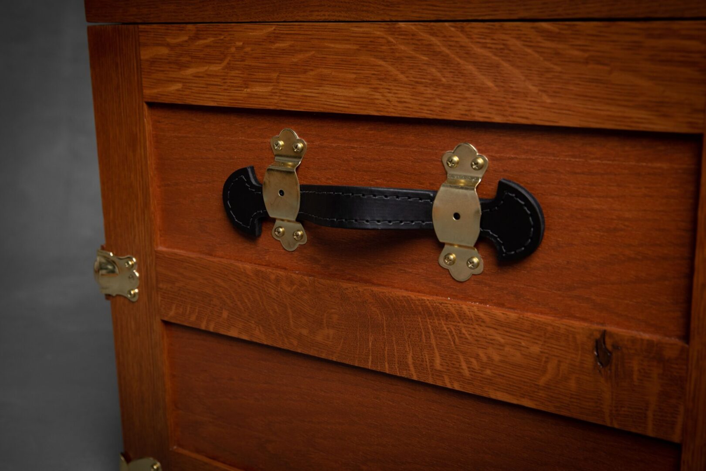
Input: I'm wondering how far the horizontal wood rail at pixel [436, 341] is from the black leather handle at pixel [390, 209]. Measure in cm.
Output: Estimated: 10.0 cm.
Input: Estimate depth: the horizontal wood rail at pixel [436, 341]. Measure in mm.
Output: 798 mm.
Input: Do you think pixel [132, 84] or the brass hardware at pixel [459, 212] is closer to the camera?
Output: The closer one is the brass hardware at pixel [459, 212].
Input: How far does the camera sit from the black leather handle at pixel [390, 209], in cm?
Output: The depth is 76.8 cm.
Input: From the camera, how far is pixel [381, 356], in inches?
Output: Around 32.4 in.
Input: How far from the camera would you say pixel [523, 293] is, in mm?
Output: About 764 mm.
